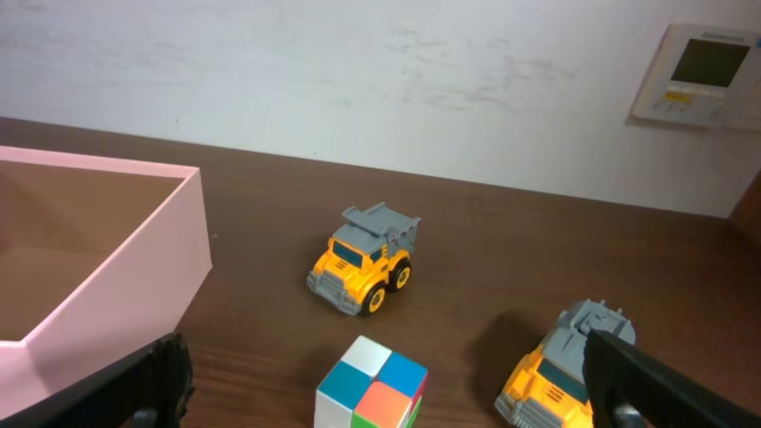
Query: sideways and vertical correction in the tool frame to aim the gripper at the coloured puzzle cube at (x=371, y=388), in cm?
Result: It's 0.4 centimetres left and 11.2 centimetres down.
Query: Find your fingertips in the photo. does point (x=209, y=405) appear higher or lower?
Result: Point (x=209, y=405) is lower in the photo.
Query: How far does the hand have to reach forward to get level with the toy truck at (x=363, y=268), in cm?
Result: 19.8 centimetres from the fingertips.
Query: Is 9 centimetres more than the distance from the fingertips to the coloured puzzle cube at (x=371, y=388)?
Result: Nope.
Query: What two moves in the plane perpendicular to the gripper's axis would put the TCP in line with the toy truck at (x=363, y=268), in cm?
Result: Move 1.3 centimetres left and 10.2 centimetres down.
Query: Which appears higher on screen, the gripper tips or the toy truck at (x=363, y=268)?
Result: The toy truck at (x=363, y=268) is higher in the photo.
